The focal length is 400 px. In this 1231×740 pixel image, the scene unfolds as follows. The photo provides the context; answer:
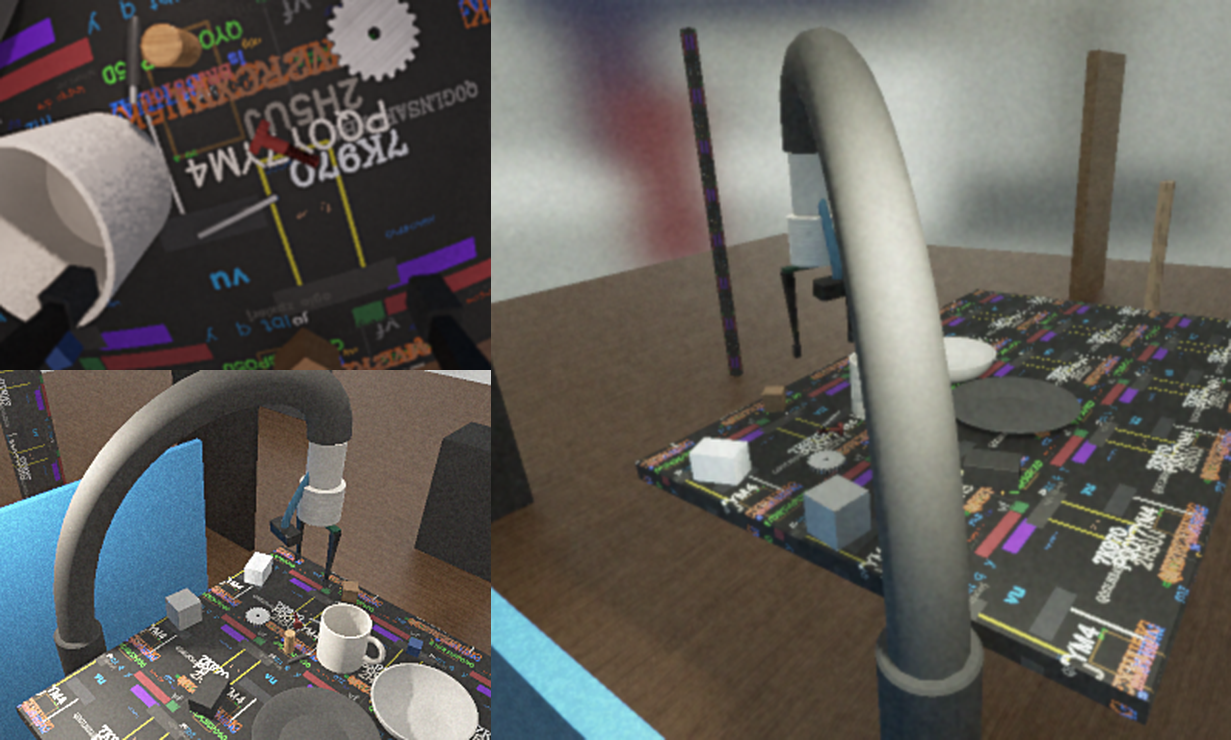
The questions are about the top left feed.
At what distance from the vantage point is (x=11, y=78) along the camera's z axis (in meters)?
0.228

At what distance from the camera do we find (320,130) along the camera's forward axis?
0.220 metres

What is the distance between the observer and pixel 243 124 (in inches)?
8.78

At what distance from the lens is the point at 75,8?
0.212 m

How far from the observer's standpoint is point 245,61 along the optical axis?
213mm

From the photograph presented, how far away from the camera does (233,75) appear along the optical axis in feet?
0.708

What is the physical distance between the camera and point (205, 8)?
8.12 inches
